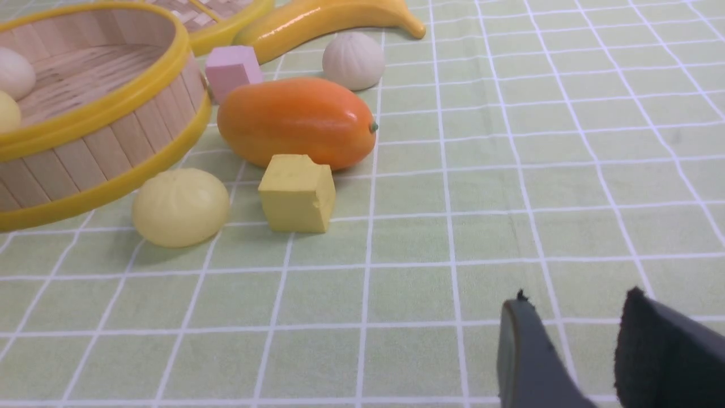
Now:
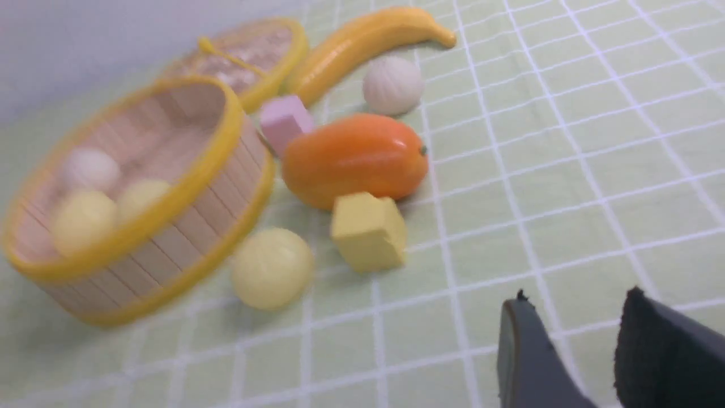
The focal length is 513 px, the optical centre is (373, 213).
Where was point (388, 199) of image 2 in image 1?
[327, 166]
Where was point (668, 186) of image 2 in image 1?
[594, 209]
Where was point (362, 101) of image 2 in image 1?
[320, 69]
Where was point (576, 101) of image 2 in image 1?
[526, 115]
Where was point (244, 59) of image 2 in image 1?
[203, 1]
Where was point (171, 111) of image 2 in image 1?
[111, 29]
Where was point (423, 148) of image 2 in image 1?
[374, 126]
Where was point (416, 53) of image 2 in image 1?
[383, 36]
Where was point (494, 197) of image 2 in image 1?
[429, 186]
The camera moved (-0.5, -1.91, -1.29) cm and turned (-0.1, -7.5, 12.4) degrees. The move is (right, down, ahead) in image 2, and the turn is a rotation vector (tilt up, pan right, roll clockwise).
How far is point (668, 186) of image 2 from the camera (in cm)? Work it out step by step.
Match in image 1: (594, 209)
Lens distortion: small
Corrected for the turn = (594, 209) rotated by (0.1, 7.5, -12.4) degrees = (672, 150)
Parallax in y = 150 - 186 = -36 px
Pixels from centre = 150 - 213 = -63 px
Depth = (focal length * move down - pixels from centre * move ahead) / parallax = (513 * (-1.91) - (-63) * (-1.29)) / (-36) = (-979.83 - 81.27) / (-36) = -1061.1 / (-36) = 29.5 cm
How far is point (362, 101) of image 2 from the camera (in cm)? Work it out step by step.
Match in image 1: (320, 69)
Lens distortion: small
Corrected for the turn = (320, 69) rotated by (0.1, 7.5, -12.4) degrees = (357, 77)
Parallax in y = 77 - 101 = -24 px
Pixels from centre = 77 - 213 = -136 px
Depth = (focal length * move down - pixels from centre * move ahead) / parallax = (513 * (-1.91) - (-136) * (-1.29)) / (-24) = (-979.83 - 175.44) / (-24) = -1155.27 / (-24) = 48.1 cm
